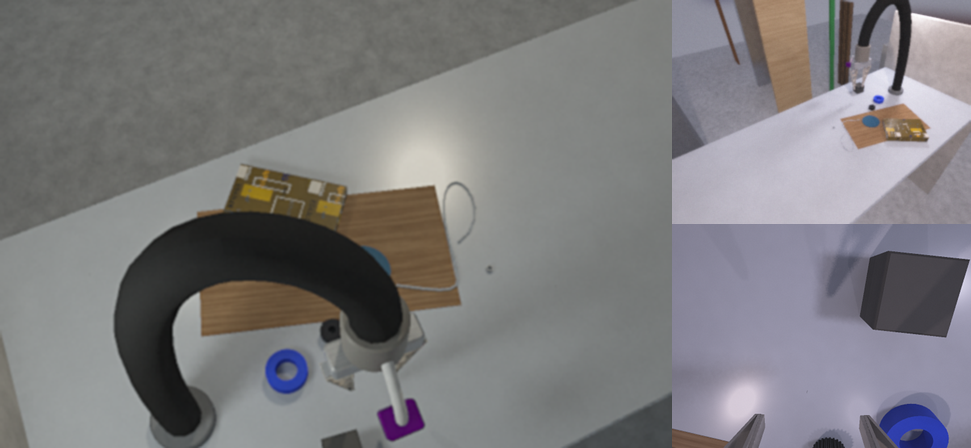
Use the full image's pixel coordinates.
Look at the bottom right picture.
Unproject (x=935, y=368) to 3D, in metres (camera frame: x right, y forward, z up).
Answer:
(0.109, 0.200, -0.031)

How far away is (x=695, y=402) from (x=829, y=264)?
195 mm

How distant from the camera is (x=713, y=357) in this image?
19.4 centimetres

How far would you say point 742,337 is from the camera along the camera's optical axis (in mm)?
189

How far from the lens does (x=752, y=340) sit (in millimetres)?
190

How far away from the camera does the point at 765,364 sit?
7.76 inches

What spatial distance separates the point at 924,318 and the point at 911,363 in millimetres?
76

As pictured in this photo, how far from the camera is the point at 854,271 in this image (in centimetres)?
17.4

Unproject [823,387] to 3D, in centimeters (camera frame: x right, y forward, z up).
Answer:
(0.2, 20.5, -5.2)

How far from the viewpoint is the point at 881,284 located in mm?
130

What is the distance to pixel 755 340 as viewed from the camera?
19.0 cm

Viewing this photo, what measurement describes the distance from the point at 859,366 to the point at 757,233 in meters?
0.148

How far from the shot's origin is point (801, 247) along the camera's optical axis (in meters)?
0.168

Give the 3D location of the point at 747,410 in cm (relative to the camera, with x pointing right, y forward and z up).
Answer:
(-7.8, 21.2, -7.9)

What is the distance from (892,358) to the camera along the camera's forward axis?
19.6cm

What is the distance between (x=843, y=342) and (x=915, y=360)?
72 millimetres

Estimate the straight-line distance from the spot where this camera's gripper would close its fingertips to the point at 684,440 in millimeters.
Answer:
197

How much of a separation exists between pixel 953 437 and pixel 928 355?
103mm

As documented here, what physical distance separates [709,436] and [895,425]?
0.198m
